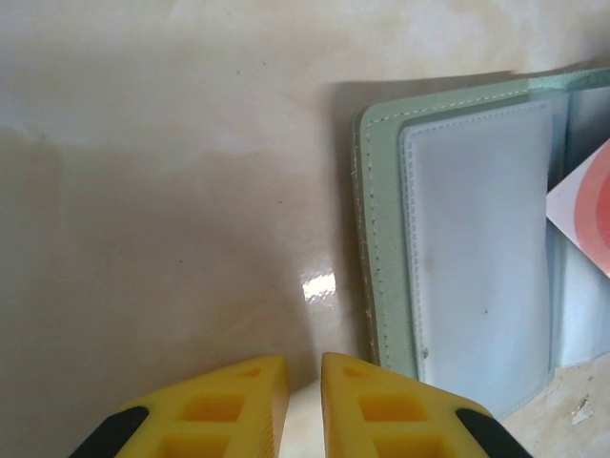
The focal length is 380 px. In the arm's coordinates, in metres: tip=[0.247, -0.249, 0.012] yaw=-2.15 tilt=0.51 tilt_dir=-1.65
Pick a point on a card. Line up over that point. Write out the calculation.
Card: at (585, 215)
Going straight down, the gripper lands at: (300, 367)
Gap right in the picture ~ 0.083 m
Gap up in the picture ~ 0.035 m
Picture right, in the arm's axes = (cos(yaw), sin(yaw)) = (cos(-2.15), sin(-2.15)) = (-0.547, -0.837)
Picture up, in the arm's axes = (-sin(yaw), cos(yaw)) = (0.837, -0.547)
Move = gap right * picture right + gap up * picture up = 0.083 * (-0.547, -0.837) + 0.035 * (0.837, -0.547) = (-0.016, -0.089) m
Goal = tip + move = (0.247, -0.249) + (-0.016, -0.089) = (0.231, -0.338) m
Length of the move = sqrt((-0.016)**2 + (-0.089)**2) = 0.090 m
Lined up already (within 0.02 m)? 0.090 >= 0.02, so no
